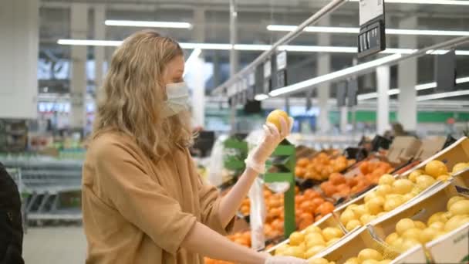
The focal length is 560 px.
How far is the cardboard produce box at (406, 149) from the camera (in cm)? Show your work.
Edge pixels: (388, 149), (418, 149)
Real size ≈ 24.7 cm
Size in the image = 418 − 388 = 30 px
Distance from the camera = focal length × real size ÷ size in the image = 560 × 24.7 ÷ 30 = 461.1 cm
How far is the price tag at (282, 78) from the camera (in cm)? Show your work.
Edge pixels: (281, 69), (282, 87)
Real size ≈ 17.0 cm
Size in the image = √((282 − 281)² + (87 − 69)²) = 18 px
Distance from the camera = focal length × real size ÷ size in the image = 560 × 17.0 ÷ 18 = 528.9 cm
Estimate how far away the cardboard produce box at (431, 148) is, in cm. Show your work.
Edge pixels: (415, 156), (446, 138)
Real size ≈ 25.7 cm
Size in the image = √((446 − 415)² + (156 − 138)²) = 36 px
Distance from the camera = focal length × real size ÷ size in the image = 560 × 25.7 ÷ 36 = 399.8 cm
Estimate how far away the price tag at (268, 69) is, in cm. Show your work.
Edge pixels: (267, 60), (267, 77)
Real size ≈ 18.5 cm
Size in the image = 77 − 60 = 17 px
Distance from the camera = focal length × real size ÷ size in the image = 560 × 18.5 ÷ 17 = 609.4 cm
